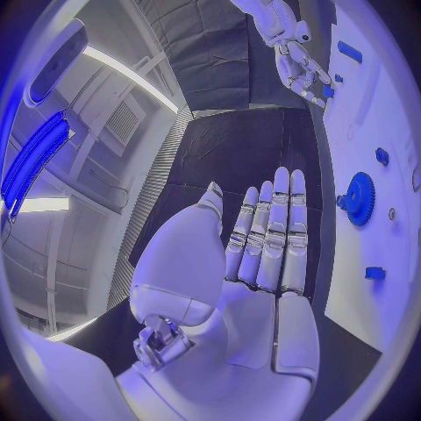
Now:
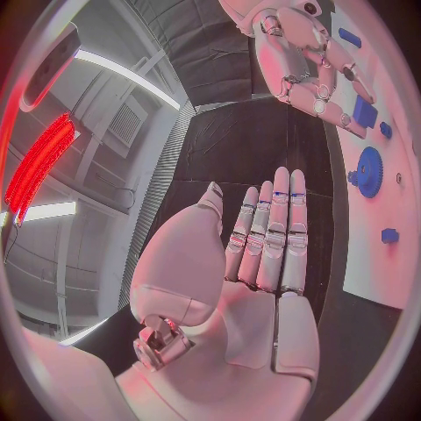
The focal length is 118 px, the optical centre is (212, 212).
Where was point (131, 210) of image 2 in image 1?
[123, 210]
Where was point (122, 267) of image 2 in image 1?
[112, 267]
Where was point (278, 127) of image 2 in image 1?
[273, 138]
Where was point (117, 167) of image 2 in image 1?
[112, 166]
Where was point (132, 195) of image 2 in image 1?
[126, 195]
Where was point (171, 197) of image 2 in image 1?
[164, 201]
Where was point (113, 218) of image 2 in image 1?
[105, 217]
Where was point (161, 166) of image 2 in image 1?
[156, 168]
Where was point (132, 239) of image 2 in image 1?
[123, 240]
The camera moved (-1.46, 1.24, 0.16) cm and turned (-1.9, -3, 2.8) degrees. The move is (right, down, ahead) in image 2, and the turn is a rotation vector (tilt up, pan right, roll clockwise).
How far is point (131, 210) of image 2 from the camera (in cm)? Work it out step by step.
Same point in image 1: (123, 210)
Lens distortion: too large to triangulate
Estimated depth ≈ 154.8 cm
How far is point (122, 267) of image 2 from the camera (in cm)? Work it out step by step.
Same point in image 1: (112, 267)
Lens distortion: too large to triangulate
Estimated depth ≈ 126.9 cm
